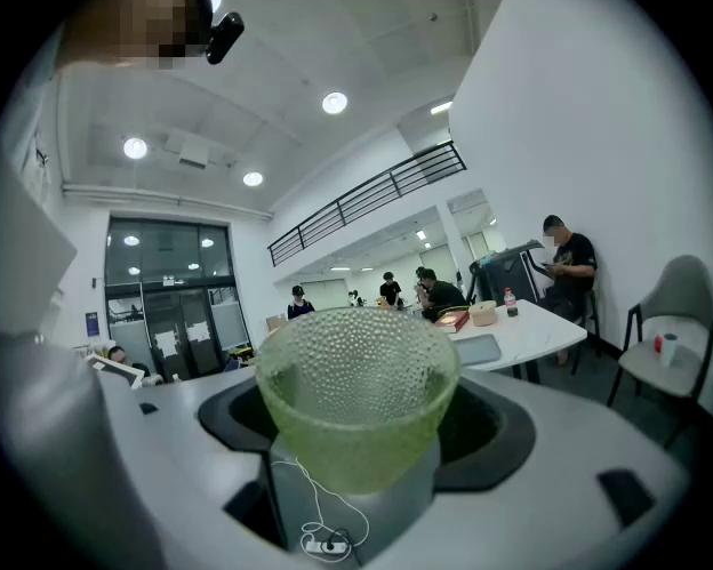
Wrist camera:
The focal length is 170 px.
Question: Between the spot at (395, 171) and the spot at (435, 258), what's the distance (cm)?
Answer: About 474.0 cm.

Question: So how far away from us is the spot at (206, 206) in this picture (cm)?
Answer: Roughly 402.4 cm from the viewpoint.

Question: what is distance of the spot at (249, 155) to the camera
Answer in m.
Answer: Estimated at 3.679 m.

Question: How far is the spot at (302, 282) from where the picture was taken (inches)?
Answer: Maybe 260.0 in.

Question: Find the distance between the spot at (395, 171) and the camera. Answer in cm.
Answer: Somewhere near 350.6 cm.

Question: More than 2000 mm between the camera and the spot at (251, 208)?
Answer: yes

